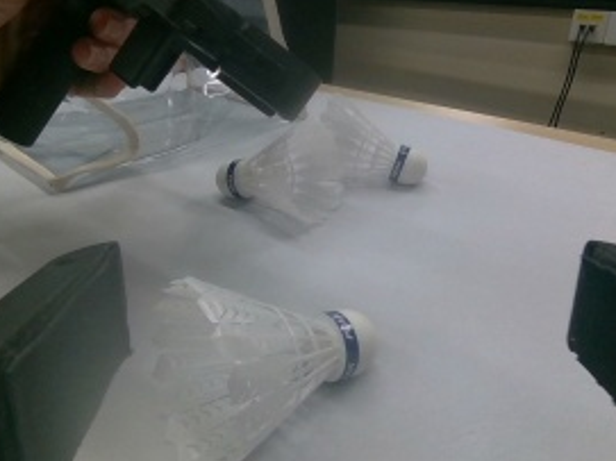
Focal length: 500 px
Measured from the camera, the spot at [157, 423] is 175 millimetres away.
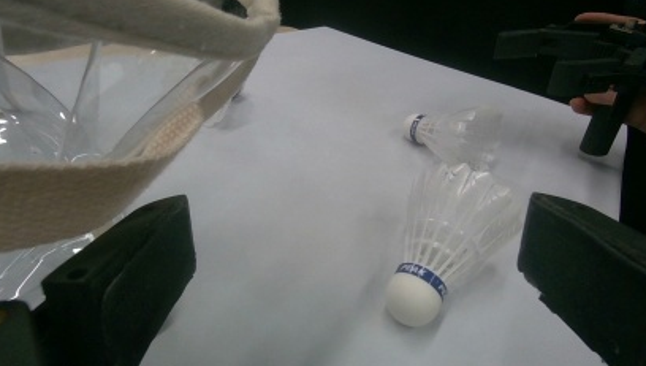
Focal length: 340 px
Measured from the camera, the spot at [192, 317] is 155 millimetres away.
